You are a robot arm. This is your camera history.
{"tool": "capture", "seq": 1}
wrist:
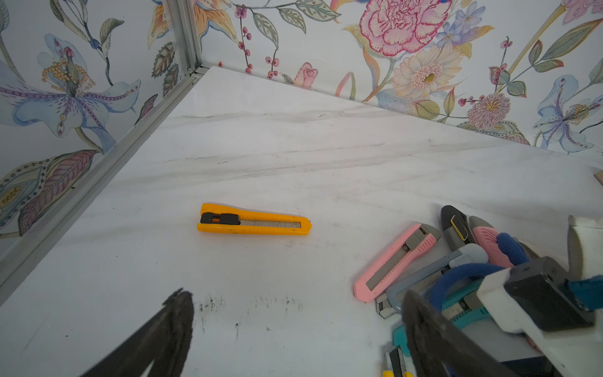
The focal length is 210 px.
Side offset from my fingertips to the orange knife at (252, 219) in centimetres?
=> Left by 5.9 cm
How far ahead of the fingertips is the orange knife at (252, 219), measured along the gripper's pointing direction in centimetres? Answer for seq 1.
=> 15.9 cm
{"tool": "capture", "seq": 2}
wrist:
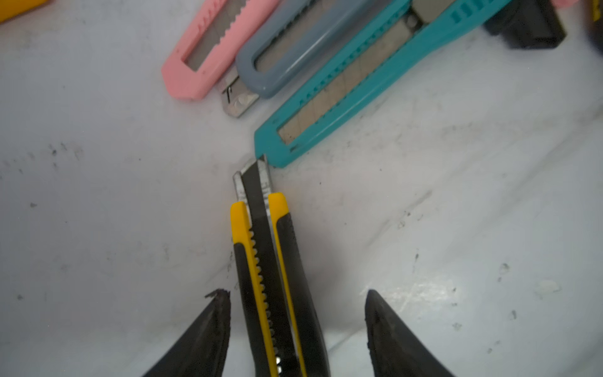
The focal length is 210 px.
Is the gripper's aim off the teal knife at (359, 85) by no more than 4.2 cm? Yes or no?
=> No
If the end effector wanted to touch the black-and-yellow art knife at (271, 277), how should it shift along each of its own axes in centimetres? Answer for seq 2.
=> Left by 1.3 cm, then up by 0.5 cm, then forward by 0.9 cm
